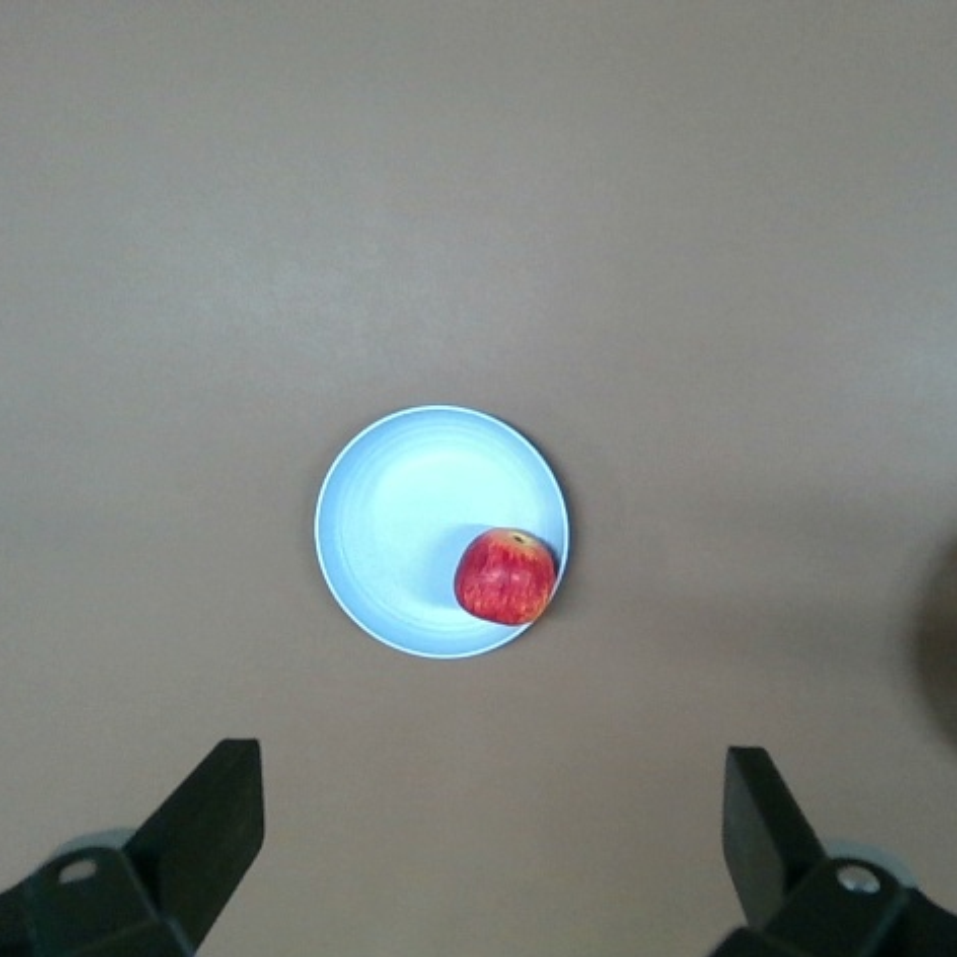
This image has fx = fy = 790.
Suppose the fingers open to 10 cm. Is the apple too wide to slip between them? Write 1 for yes and 0 for no. 0
From the apple at (503, 586), in which camera directions and by how much does the blue plate at (426, 477) lie? Left/right, up/down, forward/back please. Answer in cm. Positive means right and up and forward. (-6.4, 8.0, 5.6)
